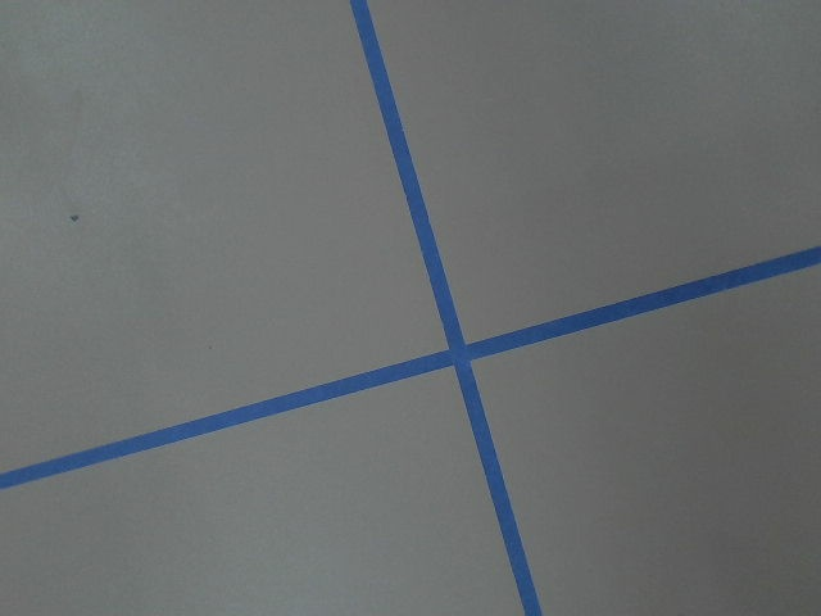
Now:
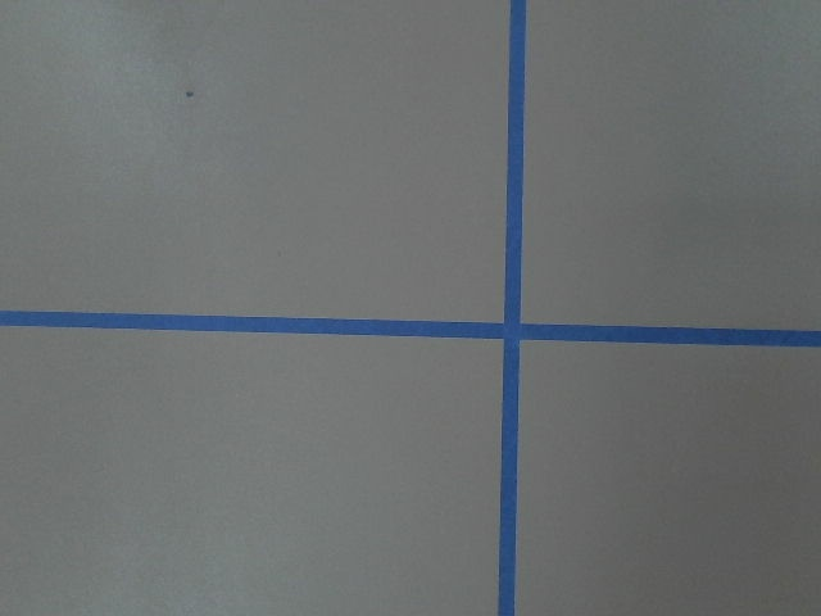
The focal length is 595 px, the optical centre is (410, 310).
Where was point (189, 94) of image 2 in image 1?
[74, 218]
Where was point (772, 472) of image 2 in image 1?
[758, 416]
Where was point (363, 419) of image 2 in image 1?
[342, 484]
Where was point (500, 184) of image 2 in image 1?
[404, 213]
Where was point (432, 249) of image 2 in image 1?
[357, 298]
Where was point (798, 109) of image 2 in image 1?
[674, 47]
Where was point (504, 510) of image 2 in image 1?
[506, 532]
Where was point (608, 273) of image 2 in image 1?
[536, 269]
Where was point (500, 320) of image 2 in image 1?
[445, 347]
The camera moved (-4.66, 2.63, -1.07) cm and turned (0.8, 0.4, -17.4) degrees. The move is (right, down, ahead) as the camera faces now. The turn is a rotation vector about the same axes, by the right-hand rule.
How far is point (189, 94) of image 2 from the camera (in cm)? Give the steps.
Same point in image 1: (74, 218)
Lens distortion: small
Corrected for the turn = (74, 218) rotated by (-0.8, -0.4, 17.4) degrees = (111, 129)
Disparity in x = 111 − 189 = -78 px
Pixels from centre = 111 − 410 = -299 px
Depth = (focal length × move right − pixels from centre × move ahead) / disparity = (595 × (-4.66) − (-299) × (-1.07)) / (-78) = (-2772.7 − 319.93) / (-78) = -3092.63 / (-78) = 39.6 cm
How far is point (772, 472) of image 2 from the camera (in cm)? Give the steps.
Same point in image 1: (758, 416)
Lens distortion: small
Corrected for the turn = (758, 416) rotated by (-0.8, -0.4, 17.4) degrees = (705, 523)
Disparity in x = 705 − 772 = -67 px
Pixels from centre = 705 − 410 = 295 px
Depth = (focal length × move right − pixels from centre × move ahead) / disparity = (595 × (-4.66) − 295 × (-1.07)) / (-67) = (-2772.7 − (-315.65)) / (-67) = -2457.05 / (-67) = 36.7 cm
